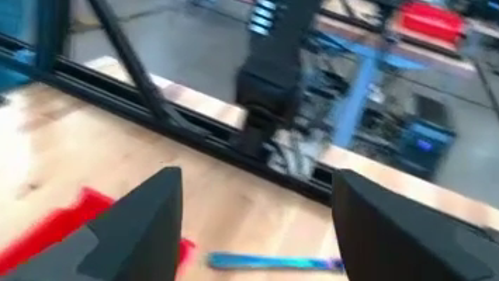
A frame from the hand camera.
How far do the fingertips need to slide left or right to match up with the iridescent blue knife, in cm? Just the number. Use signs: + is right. -0.6
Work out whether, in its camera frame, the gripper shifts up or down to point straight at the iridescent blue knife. down
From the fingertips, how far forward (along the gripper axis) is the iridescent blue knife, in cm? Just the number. 28.8
